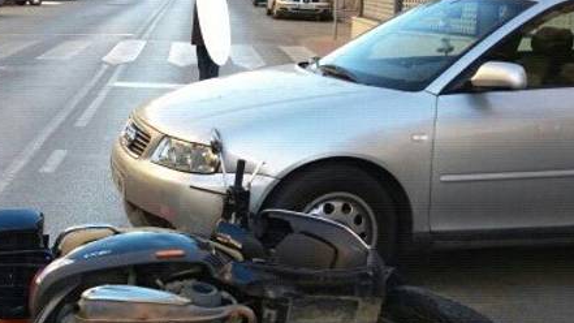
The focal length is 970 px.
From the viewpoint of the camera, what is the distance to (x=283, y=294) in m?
3.74

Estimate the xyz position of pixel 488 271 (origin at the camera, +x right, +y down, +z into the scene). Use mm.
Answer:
(1192, 650, 5670)

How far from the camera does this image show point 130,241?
3787 mm

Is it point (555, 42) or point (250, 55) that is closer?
point (555, 42)

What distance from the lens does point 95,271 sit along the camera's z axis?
3676 millimetres

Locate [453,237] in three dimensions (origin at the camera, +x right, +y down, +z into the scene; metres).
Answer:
(0.89, 0.40, 5.12)

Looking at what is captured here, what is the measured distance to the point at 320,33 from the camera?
26951 mm

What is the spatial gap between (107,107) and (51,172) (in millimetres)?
4008

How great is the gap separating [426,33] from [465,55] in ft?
2.18

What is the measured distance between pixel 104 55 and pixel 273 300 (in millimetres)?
15767

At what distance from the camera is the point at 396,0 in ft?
55.6

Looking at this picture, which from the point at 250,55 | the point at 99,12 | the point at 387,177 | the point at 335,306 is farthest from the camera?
the point at 99,12

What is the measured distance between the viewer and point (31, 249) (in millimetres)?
4080

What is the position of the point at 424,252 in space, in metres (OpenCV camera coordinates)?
(0.74, 0.49, 5.19)

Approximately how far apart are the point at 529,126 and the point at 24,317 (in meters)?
2.69

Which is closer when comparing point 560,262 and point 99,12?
point 560,262

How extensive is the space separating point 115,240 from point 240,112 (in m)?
1.43

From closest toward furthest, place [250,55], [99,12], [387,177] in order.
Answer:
[387,177] → [250,55] → [99,12]

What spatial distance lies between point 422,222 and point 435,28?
1363 millimetres

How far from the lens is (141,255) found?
12.2 feet

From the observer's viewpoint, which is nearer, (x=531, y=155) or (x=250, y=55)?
(x=531, y=155)

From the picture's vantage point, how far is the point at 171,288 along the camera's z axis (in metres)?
3.74

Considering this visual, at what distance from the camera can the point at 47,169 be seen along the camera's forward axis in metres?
8.40
